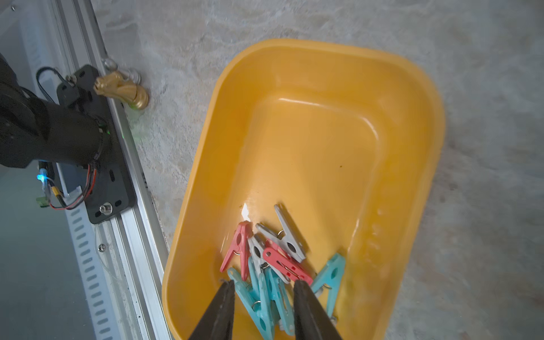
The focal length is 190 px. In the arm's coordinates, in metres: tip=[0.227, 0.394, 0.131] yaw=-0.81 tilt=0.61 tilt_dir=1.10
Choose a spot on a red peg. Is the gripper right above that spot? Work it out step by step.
Red peg: at (287, 266)
Where the gripper would land: (286, 246)
Gap right in the image ≈ 0.001 m
Gap up in the image ≈ -0.016 m
Image right, in the arm's axes = (cos(yaw), sin(yaw)) = (cos(-0.81), sin(-0.81)) = (0.689, -0.724)
Image up, in the arm's axes = (-sin(yaw), cos(yaw)) = (0.724, 0.689)
Move = gap right × image right + gap up × image up = 0.001 × (0.689, -0.724) + (-0.016) × (0.724, 0.689) = (-0.011, -0.012) m
Goal = tip + move = (0.227, 0.394) + (-0.011, -0.012) = (0.216, 0.382) m
Distance to move = √((-0.011)² + (-0.012)²) = 0.016 m
Lined up (within 0.02 m)? 0.016 < 0.02, so yes
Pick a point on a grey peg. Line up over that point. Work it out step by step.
Grey peg: at (287, 236)
Where the gripper would land: (286, 246)
Gap right in the image ≈ 0.001 m
Gap up in the image ≈ 0.009 m
Image right, in the arm's axes = (cos(yaw), sin(yaw)) = (cos(-0.81), sin(-0.81)) = (0.689, -0.724)
Image up, in the arm's axes = (-sin(yaw), cos(yaw)) = (0.724, 0.689)
Move = gap right × image right + gap up × image up = 0.001 × (0.689, -0.724) + 0.009 × (0.724, 0.689) = (0.007, 0.005) m
Goal = tip + move = (0.227, 0.394) + (0.007, 0.005) = (0.234, 0.399) m
Distance to move = √(0.007² + 0.005²) = 0.009 m
Lined up to begin with (within 0.02 m)? 0.009 < 0.02, so yes
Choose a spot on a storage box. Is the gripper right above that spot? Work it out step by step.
Storage box: at (417, 141)
Where the gripper would land: (286, 246)
Gap right in the image ≈ 0.096 m
Gap up in the image ≈ 0.081 m
Image right, in the arm's axes = (cos(yaw), sin(yaw)) = (cos(-0.81), sin(-0.81)) = (0.689, -0.724)
Image up, in the arm's axes = (-sin(yaw), cos(yaw)) = (0.724, 0.689)
Move = gap right × image right + gap up × image up = 0.096 × (0.689, -0.724) + 0.081 × (0.724, 0.689) = (0.125, -0.014) m
Goal = tip + move = (0.227, 0.394) + (0.125, -0.014) = (0.352, 0.380) m
Distance to move = √(0.125² + (-0.014)²) = 0.126 m
Lined up (within 0.02 m)? 0.126 ≥ 0.02, so no
